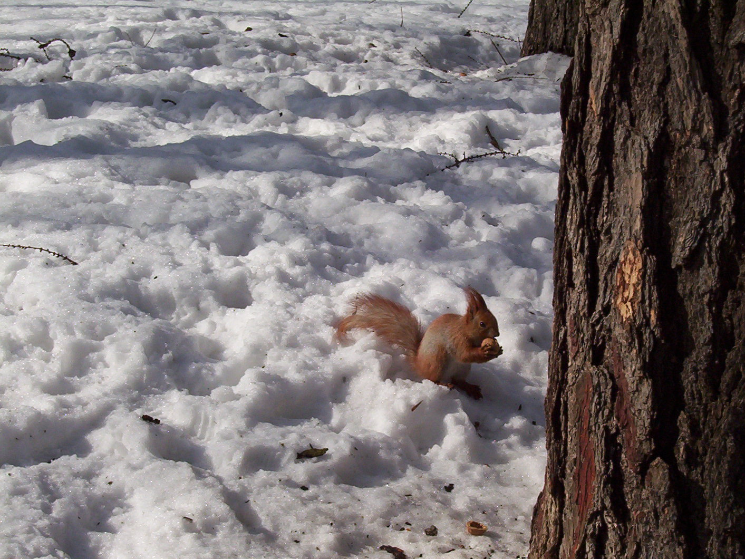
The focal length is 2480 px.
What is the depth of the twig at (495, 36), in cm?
715.0
